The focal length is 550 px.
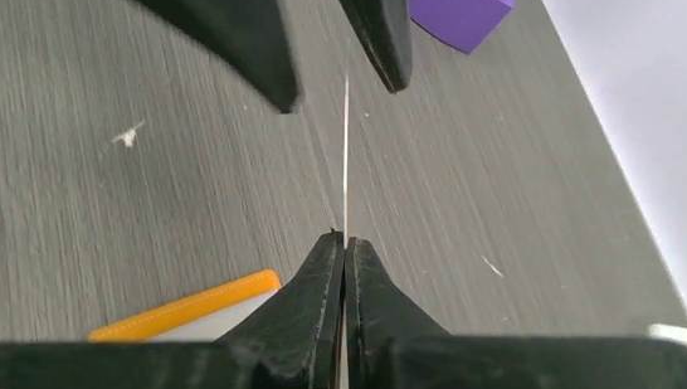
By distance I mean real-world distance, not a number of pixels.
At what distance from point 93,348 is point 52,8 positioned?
1.067ft

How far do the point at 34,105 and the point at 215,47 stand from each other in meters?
0.164

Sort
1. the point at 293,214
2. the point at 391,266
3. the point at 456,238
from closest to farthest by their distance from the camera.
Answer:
the point at 293,214, the point at 391,266, the point at 456,238

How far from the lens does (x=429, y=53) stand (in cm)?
51.8

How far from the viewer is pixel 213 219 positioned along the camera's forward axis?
0.309m

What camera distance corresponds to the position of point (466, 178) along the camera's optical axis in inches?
18.51

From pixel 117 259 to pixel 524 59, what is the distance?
0.527m

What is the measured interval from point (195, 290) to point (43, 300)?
71 mm

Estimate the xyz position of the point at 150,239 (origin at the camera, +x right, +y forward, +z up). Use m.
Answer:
(-0.100, 0.282, -0.023)

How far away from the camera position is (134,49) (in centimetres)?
32.3

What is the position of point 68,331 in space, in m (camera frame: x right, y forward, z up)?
(-0.122, 0.243, -0.061)

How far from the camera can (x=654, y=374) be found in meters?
0.033

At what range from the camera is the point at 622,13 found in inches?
27.20

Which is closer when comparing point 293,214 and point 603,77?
point 293,214

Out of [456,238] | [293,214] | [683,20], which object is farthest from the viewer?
[683,20]

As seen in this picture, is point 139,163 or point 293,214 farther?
point 293,214

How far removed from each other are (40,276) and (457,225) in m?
0.296

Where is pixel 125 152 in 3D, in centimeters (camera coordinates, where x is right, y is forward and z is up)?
(-11.7, 29.3, 2.2)

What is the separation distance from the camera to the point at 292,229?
33.8 centimetres

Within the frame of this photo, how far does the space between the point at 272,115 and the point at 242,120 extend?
0.083 ft

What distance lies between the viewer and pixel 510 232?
0.477 meters

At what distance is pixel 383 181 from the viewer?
405 millimetres

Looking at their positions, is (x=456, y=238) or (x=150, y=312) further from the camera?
(x=456, y=238)
